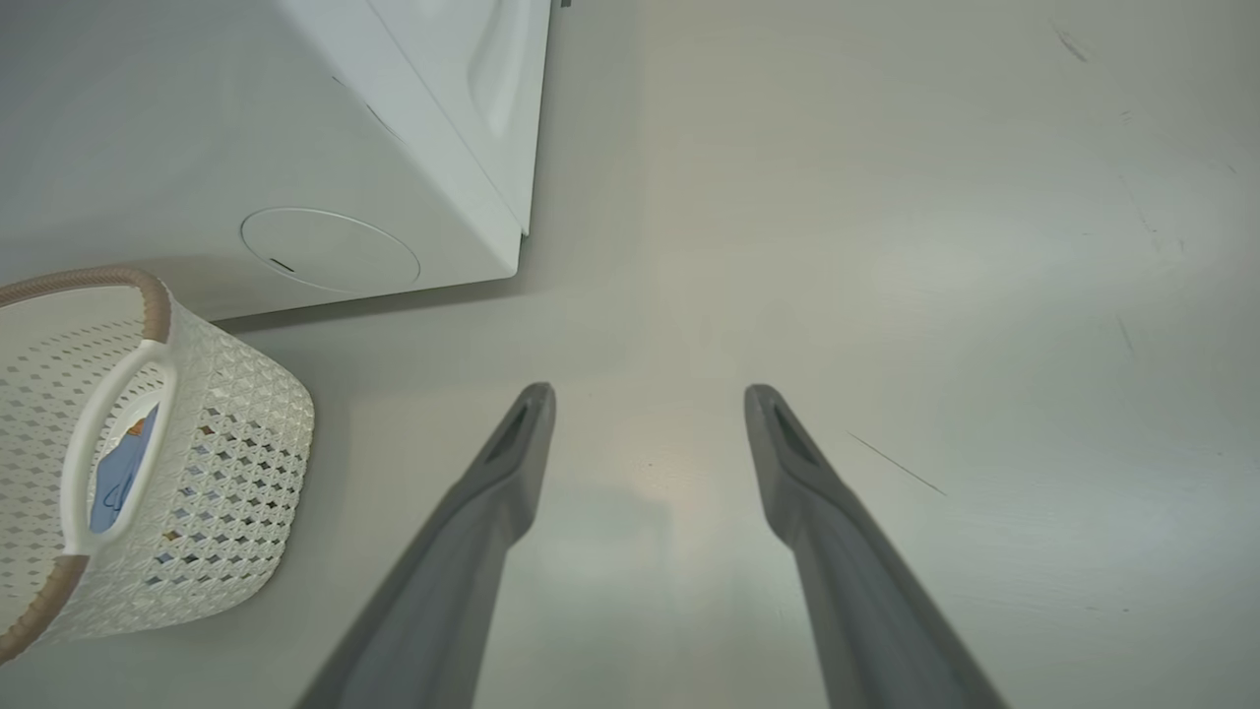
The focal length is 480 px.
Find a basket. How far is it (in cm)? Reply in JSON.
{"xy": [197, 464], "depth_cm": 29.5}
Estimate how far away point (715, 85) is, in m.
0.462
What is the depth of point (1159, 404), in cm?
27.6
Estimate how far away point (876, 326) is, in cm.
33.6
